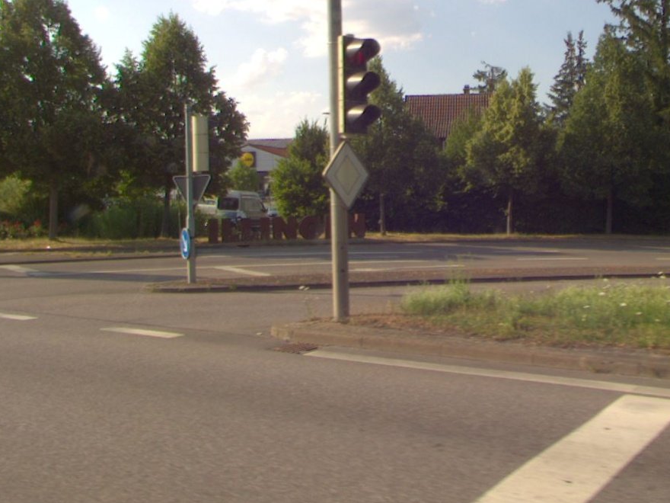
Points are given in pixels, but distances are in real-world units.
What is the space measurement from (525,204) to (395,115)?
9.42 meters

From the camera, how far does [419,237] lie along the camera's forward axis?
3630 cm

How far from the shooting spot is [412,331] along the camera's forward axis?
27.1 ft

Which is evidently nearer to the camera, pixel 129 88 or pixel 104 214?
pixel 129 88

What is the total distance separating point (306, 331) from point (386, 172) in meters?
25.6

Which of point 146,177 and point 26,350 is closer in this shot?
point 26,350

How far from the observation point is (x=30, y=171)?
31.2 m

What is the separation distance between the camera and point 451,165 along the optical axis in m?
34.9

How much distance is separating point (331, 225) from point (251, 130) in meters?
5.47

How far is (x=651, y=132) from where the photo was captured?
37.7m

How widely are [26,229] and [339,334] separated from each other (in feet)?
107

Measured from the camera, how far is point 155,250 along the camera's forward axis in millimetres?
28851

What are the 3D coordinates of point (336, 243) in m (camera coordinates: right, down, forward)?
(0.11, -0.34, 32.25)

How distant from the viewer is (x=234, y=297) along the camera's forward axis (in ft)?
46.1

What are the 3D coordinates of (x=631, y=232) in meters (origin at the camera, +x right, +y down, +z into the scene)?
(16.12, -0.98, 39.05)

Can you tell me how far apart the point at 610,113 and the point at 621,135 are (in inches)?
46.3

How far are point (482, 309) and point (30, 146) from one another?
2408 cm

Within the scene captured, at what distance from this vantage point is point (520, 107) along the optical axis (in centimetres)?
3465

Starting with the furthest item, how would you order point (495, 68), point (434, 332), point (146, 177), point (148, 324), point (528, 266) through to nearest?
point (495, 68)
point (146, 177)
point (528, 266)
point (148, 324)
point (434, 332)

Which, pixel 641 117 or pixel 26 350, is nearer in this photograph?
pixel 26 350

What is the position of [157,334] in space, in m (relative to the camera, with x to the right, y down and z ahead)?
(-2.15, 0.96, 9.63)

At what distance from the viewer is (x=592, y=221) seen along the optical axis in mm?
39529

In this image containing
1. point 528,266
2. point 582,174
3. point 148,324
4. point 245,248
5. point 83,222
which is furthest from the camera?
point 83,222
